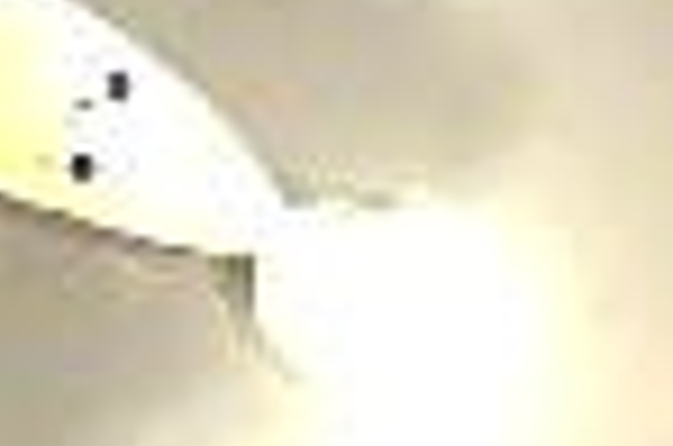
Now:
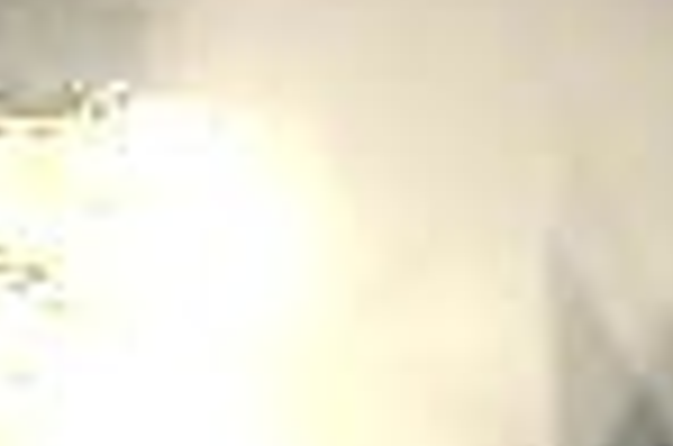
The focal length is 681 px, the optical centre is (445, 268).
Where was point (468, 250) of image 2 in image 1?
[655, 288]
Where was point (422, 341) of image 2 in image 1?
[619, 355]
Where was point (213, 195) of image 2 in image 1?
[467, 247]
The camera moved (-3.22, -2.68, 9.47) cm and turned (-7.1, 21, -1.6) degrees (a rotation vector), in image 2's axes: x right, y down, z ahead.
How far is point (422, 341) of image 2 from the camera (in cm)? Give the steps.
In image 1: (619, 355)
Lens distortion: small
With the camera's turn undone = (619, 355) rotated by (7.1, -21, 1.6) degrees = (364, 269)
Parallax in y = 269 - 341 = -72 px
Pixels from centre = 269 - 268 = 1 px
Depth = (focal length * move down - pixels from centre * move ahead) / parallax = (681 * (-2.68) - 1 * 9.47) / (-72) = (-1825.08 - 9.47) / (-72) = -1834.55 / (-72) = 25.5 cm
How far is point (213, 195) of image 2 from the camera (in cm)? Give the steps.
In image 1: (467, 247)
Lens distortion: too large to triangulate
Depth by eye ≈ 18.9 cm
